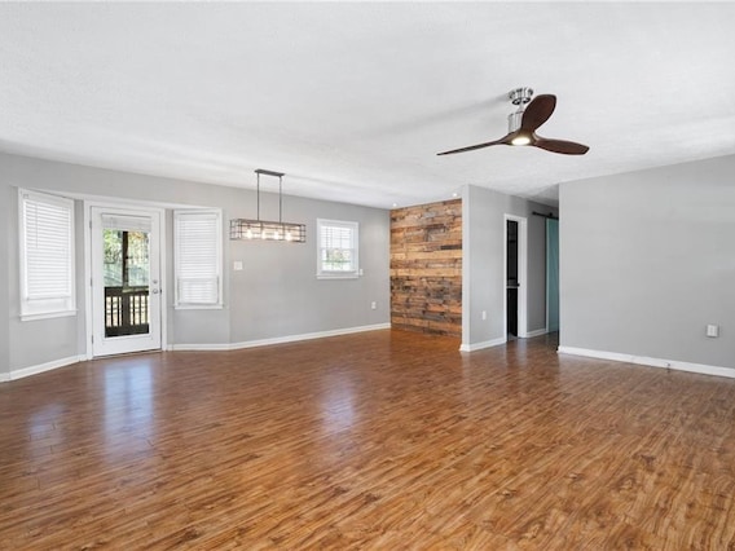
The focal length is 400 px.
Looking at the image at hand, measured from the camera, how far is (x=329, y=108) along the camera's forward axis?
315 cm

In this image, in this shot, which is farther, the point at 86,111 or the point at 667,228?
the point at 667,228

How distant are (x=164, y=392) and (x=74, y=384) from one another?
1146 mm

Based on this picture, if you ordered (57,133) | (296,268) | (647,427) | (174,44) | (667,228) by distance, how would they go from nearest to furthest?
(174,44), (647,427), (57,133), (667,228), (296,268)

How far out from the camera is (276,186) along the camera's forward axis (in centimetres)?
621

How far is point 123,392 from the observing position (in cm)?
409

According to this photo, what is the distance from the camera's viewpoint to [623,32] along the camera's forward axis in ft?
6.97

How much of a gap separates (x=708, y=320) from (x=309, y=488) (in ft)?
16.0

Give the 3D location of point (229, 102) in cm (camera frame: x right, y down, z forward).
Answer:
(-105, -132, 308)

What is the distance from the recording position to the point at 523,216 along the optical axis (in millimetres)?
6957

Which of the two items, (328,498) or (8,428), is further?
(8,428)

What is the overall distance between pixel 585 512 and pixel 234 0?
3.03m

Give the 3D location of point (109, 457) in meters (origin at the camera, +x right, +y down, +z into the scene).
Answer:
(-1.69, 1.19, 2.69)

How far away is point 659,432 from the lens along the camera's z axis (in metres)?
2.91

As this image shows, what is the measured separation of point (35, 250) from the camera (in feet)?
15.8

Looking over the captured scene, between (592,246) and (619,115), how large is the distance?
261 cm

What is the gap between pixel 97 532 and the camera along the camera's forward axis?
1.91m

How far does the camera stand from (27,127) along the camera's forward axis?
369 cm

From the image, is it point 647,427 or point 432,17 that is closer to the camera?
point 432,17

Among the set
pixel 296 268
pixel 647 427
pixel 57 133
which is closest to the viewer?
pixel 647 427

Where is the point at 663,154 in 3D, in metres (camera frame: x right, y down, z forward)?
(3.29, -1.34, 4.31)

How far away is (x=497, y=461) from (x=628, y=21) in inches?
103

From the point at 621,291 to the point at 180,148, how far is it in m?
5.62
